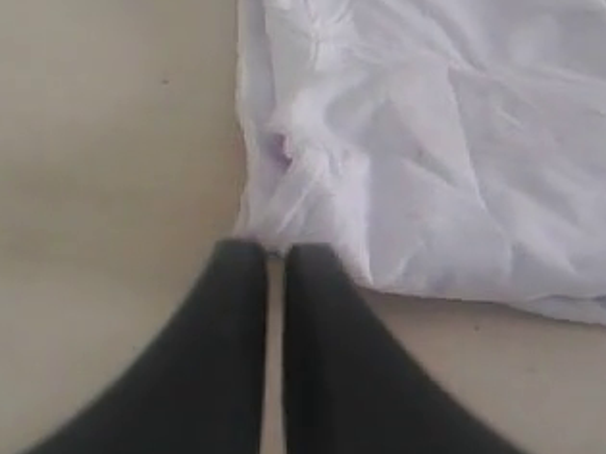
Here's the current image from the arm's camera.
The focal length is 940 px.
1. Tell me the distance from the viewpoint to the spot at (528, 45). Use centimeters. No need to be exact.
56
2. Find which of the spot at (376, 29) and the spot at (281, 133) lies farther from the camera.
spot at (376, 29)
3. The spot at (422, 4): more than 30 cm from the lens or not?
Yes.
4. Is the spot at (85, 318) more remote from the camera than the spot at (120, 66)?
No.
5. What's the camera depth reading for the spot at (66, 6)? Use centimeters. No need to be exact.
55
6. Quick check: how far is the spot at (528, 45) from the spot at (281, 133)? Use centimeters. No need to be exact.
22
